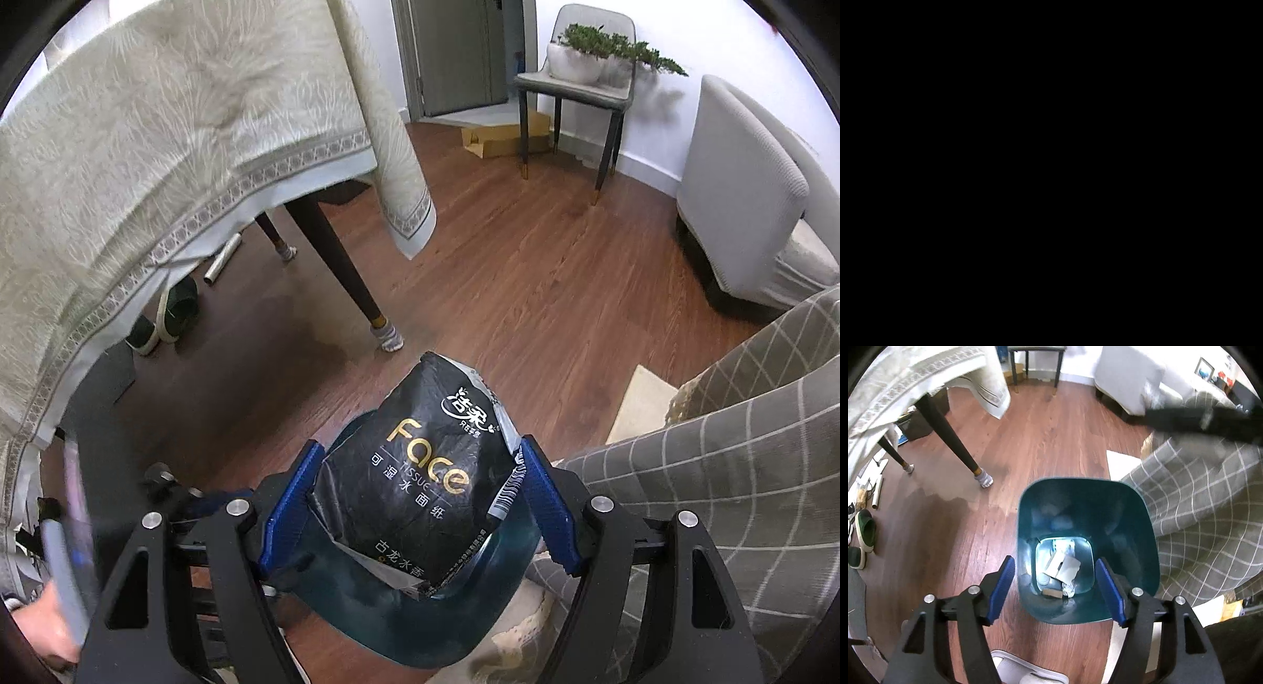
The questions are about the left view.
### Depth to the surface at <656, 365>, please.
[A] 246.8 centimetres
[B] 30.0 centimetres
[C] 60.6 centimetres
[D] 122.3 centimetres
[C] 60.6 centimetres

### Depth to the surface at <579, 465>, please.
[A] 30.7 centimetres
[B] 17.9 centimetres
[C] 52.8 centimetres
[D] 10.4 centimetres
[A] 30.7 centimetres

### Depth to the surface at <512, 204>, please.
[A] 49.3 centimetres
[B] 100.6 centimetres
[B] 100.6 centimetres

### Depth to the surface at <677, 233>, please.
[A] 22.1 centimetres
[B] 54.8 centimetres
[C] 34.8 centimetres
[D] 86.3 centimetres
[D] 86.3 centimetres

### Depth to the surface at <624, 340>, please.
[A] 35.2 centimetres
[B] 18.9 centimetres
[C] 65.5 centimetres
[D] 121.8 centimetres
[C] 65.5 centimetres

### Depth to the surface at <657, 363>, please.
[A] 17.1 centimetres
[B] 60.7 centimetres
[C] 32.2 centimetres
[B] 60.7 centimetres

